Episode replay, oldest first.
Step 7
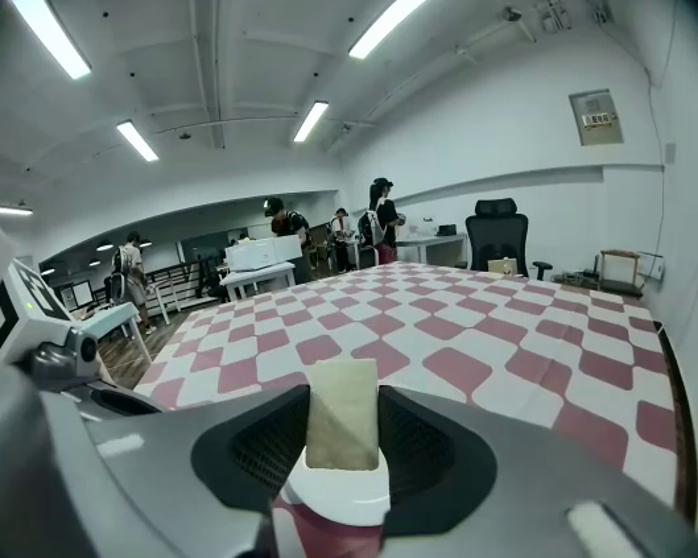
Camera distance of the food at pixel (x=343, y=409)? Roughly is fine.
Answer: 0.1m.
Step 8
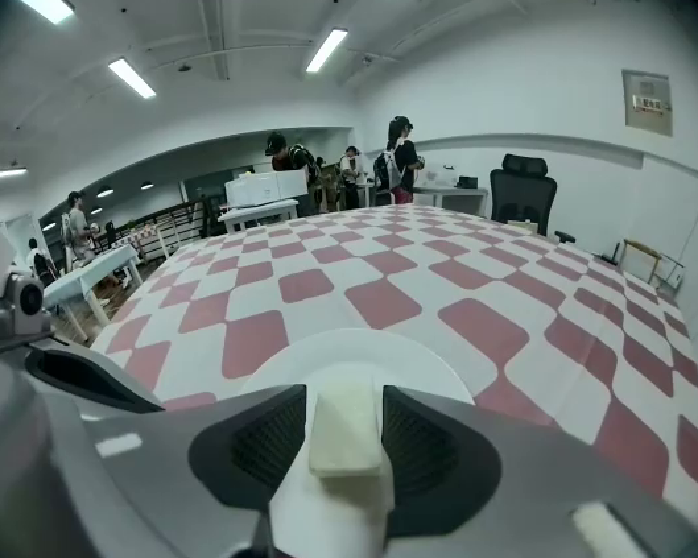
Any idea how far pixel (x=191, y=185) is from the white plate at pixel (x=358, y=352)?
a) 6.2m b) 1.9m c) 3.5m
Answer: a) 6.2m
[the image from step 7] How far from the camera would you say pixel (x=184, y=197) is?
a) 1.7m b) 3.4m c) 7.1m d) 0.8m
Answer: b) 3.4m
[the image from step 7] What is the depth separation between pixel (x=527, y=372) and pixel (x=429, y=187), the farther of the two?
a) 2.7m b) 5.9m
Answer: a) 2.7m
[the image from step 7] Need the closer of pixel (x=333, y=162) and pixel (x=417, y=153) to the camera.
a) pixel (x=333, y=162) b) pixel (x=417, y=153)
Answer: b) pixel (x=417, y=153)
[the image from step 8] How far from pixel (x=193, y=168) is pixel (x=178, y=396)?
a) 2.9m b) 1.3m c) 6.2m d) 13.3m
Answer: c) 6.2m
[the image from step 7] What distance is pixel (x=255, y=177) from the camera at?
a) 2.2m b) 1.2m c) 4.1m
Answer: c) 4.1m
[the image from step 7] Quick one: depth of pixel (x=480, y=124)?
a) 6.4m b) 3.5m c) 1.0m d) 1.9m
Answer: d) 1.9m
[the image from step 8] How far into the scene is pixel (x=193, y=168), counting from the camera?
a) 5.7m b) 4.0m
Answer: b) 4.0m
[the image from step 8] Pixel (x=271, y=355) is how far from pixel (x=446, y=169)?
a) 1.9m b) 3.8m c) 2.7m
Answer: c) 2.7m
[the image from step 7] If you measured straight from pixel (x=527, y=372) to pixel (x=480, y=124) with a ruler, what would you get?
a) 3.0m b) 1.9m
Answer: a) 3.0m
